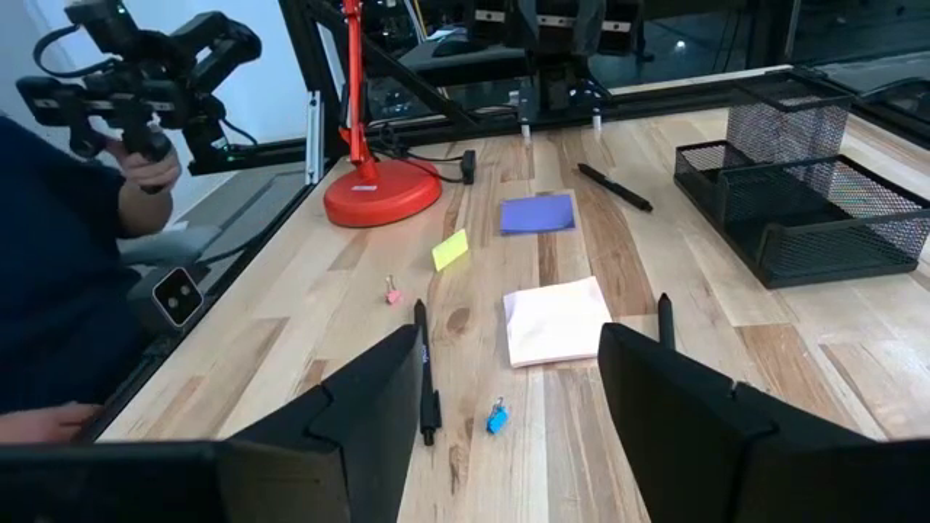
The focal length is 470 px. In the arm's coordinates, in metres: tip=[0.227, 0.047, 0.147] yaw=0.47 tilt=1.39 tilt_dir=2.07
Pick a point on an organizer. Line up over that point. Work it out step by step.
Organizer: at (834, 225)
Where the gripper would land: below the picture
Offset right in the picture: about 0.230 m
Offset up in the picture: about 0.214 m
Picture right, in the arm's axes = (cos(yaw), sin(yaw)) = (cos(0.47), sin(0.47)) = (0.892, 0.453)
Picture up, in the arm's axes = (-sin(yaw), cos(yaw)) = (-0.453, 0.892)
Move = offset right * picture right + offset up * picture up = 0.230 * (0.892, 0.453) + 0.214 * (-0.453, 0.892) = (0.108, 0.295) m
Target = tip + move = (0.227, 0.047) + (0.108, 0.295) = (0.335, 0.342) m
Length of the move = sqrt(0.108^2 + 0.295^2) = 0.314 m
Lined up already (within 0.02 m)? 0.314 >= 0.02, so no
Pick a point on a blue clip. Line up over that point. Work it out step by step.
Blue clip: at (499, 416)
Where the gripper would land: below the picture
Offset right in the picture: about -0.022 m
Offset up in the picture: about 0.116 m
Picture right, in the arm's axes = (cos(yaw), sin(yaw)) = (cos(0.47), sin(0.47)) = (0.892, 0.453)
Picture up, in the arm's axes = (-sin(yaw), cos(yaw)) = (-0.453, 0.892)
Move = offset right * picture right + offset up * picture up = -0.022 * (0.892, 0.453) + 0.116 * (-0.453, 0.892) = (-0.072, 0.094) m
Target = tip + move = (0.227, 0.047) + (-0.072, 0.094) = (0.155, 0.141) m
Length of the move = sqrt((-0.072)^2 + 0.094^2) = 0.118 m
Lined up already (within 0.02 m)? 0.118 >= 0.02, so no
